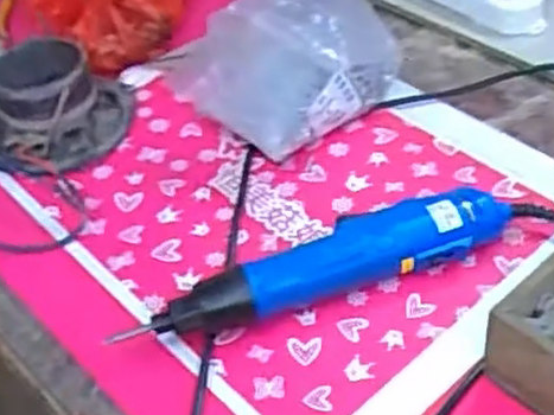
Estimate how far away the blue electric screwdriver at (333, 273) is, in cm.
55.8
